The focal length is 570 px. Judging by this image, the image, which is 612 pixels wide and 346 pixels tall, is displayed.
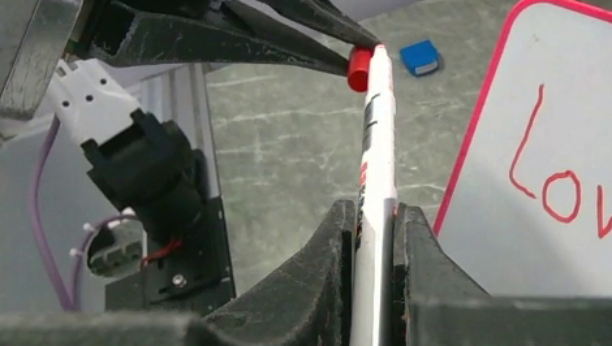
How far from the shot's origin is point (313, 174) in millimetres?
645

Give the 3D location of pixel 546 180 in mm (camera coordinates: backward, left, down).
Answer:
(-332, -149, 5)

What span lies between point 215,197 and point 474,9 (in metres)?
0.441

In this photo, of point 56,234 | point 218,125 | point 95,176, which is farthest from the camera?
point 218,125

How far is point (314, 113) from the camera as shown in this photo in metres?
0.717

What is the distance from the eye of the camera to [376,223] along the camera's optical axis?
0.135 metres

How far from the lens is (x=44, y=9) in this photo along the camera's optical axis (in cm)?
13.9

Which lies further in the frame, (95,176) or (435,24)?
(435,24)

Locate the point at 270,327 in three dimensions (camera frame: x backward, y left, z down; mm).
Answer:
(-77, 4, 20)

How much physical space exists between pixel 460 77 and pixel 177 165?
355 mm

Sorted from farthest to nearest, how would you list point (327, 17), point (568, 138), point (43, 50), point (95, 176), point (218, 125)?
1. point (218, 125)
2. point (95, 176)
3. point (568, 138)
4. point (327, 17)
5. point (43, 50)

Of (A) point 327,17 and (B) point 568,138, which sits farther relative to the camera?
(B) point 568,138

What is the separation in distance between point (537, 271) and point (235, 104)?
51.5cm

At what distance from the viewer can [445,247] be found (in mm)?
396

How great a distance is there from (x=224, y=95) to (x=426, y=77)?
0.276 m

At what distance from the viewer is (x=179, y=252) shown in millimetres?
612

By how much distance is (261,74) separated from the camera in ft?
2.634

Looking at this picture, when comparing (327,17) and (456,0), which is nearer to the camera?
(327,17)

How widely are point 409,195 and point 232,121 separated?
275 mm

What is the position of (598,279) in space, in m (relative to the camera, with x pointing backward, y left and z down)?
(-0.312, -0.172, 0.063)

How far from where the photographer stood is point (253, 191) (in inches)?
25.81

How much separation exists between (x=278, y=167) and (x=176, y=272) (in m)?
0.160

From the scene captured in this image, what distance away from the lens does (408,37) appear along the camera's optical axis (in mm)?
768
